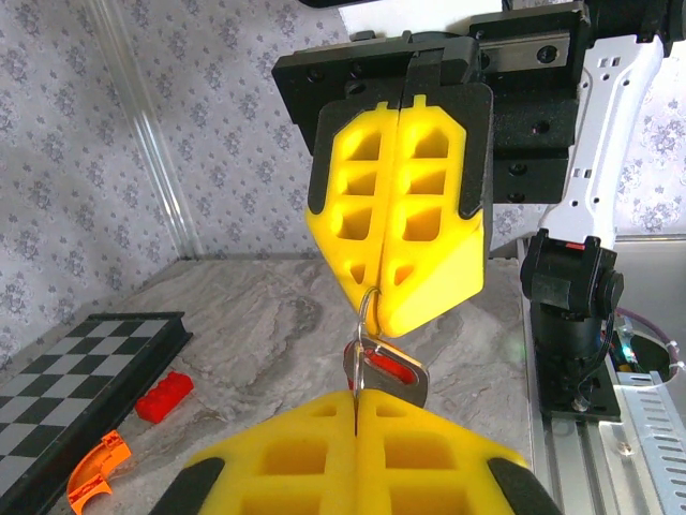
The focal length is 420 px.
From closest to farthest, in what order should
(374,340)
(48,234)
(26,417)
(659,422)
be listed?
(374,340), (659,422), (26,417), (48,234)

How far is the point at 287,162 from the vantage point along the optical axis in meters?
0.838

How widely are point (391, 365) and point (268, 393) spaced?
426 millimetres

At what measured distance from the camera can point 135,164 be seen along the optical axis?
2.880 feet

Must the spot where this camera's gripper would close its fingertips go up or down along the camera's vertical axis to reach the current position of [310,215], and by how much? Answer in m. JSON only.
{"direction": "up", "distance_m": 0.048}

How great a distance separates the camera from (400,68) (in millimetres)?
136

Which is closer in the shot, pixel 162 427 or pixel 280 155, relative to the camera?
pixel 162 427

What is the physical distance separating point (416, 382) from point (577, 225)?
0.349 m

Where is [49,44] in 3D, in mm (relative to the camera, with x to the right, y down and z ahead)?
(-512, -366, 714)

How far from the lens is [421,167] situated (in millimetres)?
116

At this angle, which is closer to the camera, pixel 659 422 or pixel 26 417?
pixel 659 422

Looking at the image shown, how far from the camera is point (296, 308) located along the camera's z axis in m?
0.674

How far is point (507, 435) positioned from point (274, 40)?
27.82 inches

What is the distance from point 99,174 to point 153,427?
53.7cm

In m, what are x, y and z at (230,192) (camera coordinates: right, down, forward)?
(-0.254, -0.142, 0.911)

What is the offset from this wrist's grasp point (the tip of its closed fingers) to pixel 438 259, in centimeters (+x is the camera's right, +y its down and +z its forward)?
(2.2, -3.5, 1.5)

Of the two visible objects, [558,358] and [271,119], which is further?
[271,119]

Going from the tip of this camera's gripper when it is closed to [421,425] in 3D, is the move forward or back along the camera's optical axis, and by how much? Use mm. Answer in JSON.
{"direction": "back", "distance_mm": 19}

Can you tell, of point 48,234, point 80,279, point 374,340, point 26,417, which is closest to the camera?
point 374,340

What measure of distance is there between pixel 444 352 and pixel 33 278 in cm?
66.0

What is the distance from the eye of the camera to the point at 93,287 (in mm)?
783

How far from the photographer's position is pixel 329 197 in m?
0.122

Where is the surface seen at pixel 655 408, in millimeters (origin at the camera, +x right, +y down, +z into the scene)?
(296, 144, 400)

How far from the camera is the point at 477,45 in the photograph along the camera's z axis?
130 millimetres

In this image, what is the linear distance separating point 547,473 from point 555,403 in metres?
0.075

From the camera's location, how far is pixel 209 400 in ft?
1.686

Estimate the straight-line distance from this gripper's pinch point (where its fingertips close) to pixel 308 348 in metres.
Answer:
0.493
